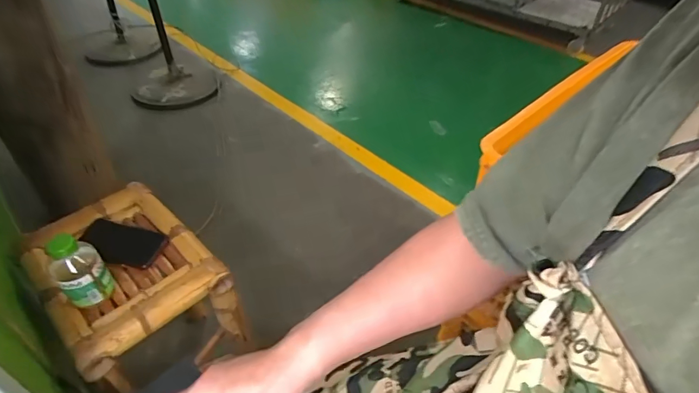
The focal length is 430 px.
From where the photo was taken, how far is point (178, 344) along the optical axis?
3.892 ft

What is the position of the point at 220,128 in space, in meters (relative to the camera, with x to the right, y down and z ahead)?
(-0.628, -0.330, 2.077)

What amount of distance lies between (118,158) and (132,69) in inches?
25.15

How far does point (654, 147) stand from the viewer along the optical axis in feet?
0.724

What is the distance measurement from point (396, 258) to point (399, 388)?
207mm

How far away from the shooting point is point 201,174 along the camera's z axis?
6.706 ft

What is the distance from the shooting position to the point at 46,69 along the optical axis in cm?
130.3

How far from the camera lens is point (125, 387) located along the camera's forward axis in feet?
2.389

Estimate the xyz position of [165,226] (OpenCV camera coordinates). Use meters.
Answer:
(-0.374, 0.060, 0.871)

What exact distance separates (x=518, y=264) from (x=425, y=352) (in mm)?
248

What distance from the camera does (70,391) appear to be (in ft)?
2.373

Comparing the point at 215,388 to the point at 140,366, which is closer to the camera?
the point at 215,388

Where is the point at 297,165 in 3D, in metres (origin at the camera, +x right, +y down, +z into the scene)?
(-0.284, -0.169, 2.323)

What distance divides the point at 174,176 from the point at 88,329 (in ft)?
4.551

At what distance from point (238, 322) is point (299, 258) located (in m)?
0.569

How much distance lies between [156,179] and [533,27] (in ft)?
7.128

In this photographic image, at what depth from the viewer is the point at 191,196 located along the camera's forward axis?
6.666ft

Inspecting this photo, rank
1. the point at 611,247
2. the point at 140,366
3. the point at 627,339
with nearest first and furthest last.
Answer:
the point at 627,339 → the point at 611,247 → the point at 140,366

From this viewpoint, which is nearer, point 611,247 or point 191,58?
point 611,247

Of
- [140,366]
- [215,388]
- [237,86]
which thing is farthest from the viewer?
[237,86]

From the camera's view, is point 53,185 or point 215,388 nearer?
point 215,388

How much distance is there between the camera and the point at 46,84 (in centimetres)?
135.4

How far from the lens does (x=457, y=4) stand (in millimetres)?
2599
